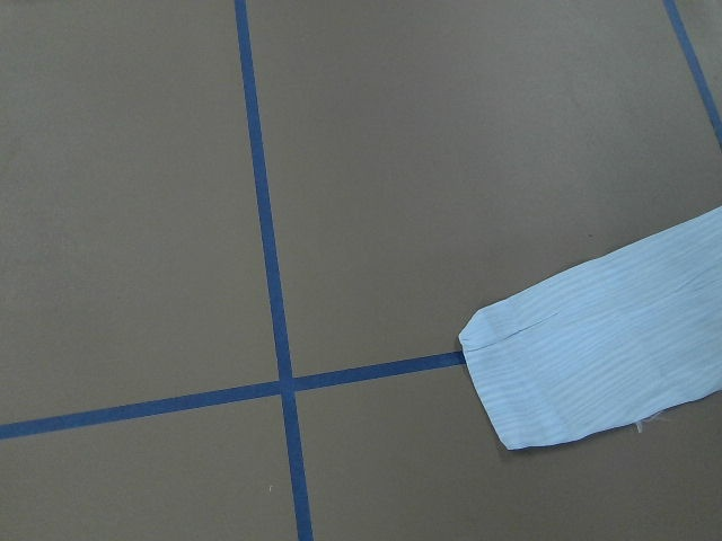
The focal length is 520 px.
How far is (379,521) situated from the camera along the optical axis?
0.364 meters

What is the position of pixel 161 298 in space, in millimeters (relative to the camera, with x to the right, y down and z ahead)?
(-151, 19, 398)

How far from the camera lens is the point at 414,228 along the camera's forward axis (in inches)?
16.61

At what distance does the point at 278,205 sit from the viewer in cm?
42.1

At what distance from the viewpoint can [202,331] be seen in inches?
15.46

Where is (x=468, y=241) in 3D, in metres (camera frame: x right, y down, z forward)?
(0.086, -0.026, 0.421)

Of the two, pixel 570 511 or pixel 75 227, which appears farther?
pixel 75 227

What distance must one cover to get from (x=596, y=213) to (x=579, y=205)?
1.5cm

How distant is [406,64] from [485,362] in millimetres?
265

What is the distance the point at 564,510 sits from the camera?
1.219 feet

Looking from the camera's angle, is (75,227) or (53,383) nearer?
(53,383)

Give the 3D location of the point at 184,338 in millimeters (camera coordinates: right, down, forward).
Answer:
(-132, 49, 391)

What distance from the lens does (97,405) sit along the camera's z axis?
1.233ft

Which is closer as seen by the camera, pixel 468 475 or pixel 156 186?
pixel 468 475

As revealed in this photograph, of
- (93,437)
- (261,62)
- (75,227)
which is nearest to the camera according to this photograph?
(93,437)

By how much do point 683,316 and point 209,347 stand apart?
1.203 feet

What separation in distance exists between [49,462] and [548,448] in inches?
13.97

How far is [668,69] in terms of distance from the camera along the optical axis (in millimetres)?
473

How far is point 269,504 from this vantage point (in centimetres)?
36.4

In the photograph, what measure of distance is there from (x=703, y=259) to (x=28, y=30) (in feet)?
1.973

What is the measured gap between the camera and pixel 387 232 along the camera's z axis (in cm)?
42.0

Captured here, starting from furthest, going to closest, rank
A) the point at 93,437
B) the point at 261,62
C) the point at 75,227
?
1. the point at 261,62
2. the point at 75,227
3. the point at 93,437

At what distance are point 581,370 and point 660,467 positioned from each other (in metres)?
0.088
